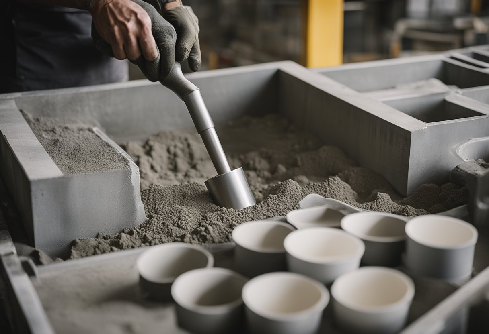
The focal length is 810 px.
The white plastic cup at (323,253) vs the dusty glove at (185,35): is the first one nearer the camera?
Yes
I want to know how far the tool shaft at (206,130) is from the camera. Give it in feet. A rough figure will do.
4 feet
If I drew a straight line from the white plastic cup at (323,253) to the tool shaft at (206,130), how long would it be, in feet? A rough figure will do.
1 foot
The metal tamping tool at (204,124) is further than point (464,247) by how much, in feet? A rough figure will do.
1 foot
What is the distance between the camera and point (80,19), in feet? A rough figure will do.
5 feet
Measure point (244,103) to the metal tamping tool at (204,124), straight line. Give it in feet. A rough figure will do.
1 foot
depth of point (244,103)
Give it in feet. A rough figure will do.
5 feet
